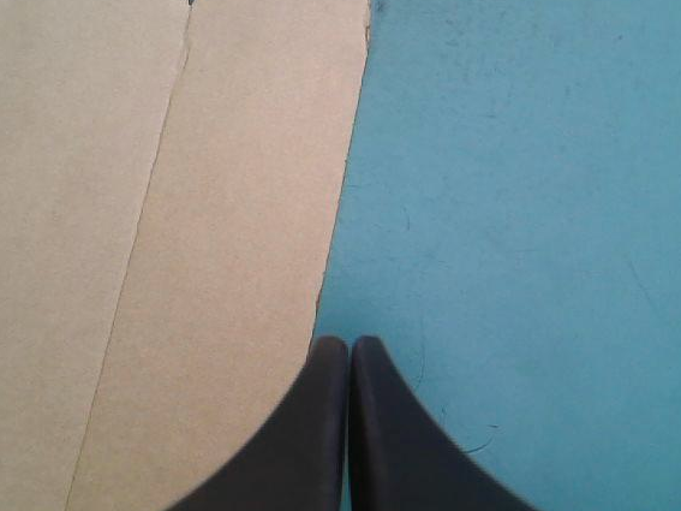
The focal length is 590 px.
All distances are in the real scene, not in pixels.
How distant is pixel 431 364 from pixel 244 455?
0.229 meters

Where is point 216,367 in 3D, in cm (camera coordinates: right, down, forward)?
(-6.1, 5.5, 29.5)

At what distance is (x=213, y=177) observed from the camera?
12.13 inches

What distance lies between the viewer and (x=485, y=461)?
0.293 meters

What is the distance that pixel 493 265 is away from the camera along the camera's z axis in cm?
30.5

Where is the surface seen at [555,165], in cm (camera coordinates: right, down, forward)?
(11.3, -4.8, 31.1)

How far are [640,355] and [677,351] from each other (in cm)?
1.9

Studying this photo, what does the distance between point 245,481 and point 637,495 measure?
0.282 metres

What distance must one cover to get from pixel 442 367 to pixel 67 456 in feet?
0.604

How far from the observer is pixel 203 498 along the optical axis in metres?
0.068

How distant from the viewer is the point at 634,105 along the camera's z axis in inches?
12.42

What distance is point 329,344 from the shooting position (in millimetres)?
117

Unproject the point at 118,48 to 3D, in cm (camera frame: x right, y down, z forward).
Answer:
(-11.9, -11.1, 31.5)

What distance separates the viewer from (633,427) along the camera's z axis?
11.65 inches

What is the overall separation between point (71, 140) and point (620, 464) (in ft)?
1.044

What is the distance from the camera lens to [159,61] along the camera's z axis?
315mm

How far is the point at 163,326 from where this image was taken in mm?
298

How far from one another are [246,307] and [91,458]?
10.0 cm
